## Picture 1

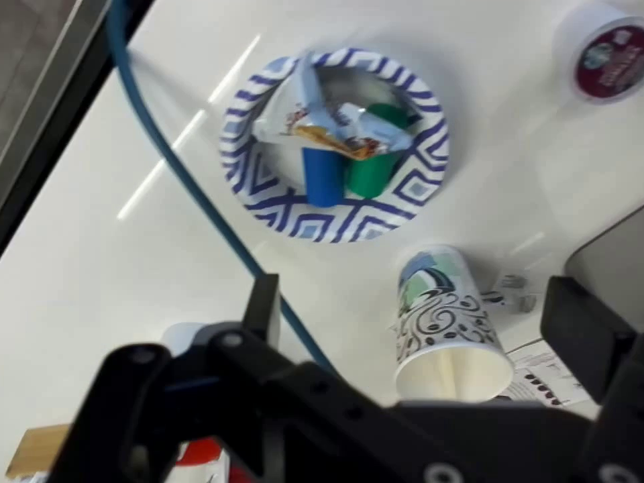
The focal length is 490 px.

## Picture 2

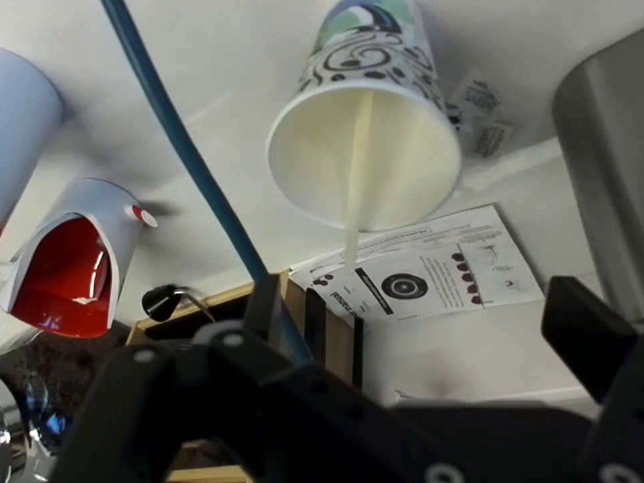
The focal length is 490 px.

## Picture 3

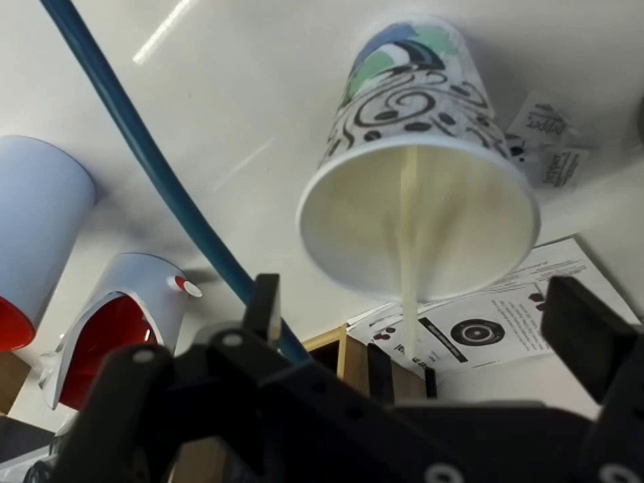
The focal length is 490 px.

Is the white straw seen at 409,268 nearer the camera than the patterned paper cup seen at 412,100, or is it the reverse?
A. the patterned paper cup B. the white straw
A.
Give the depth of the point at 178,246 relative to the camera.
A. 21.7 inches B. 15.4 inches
B.
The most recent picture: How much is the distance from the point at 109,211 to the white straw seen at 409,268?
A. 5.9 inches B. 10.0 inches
B.
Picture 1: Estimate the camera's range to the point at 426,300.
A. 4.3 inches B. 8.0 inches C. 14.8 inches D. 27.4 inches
C.
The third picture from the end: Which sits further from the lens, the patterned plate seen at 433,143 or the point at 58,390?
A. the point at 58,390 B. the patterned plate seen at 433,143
A.
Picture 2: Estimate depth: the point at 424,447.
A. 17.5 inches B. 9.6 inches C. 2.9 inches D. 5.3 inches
C.
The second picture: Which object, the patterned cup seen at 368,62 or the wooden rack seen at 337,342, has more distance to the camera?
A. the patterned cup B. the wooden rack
B.
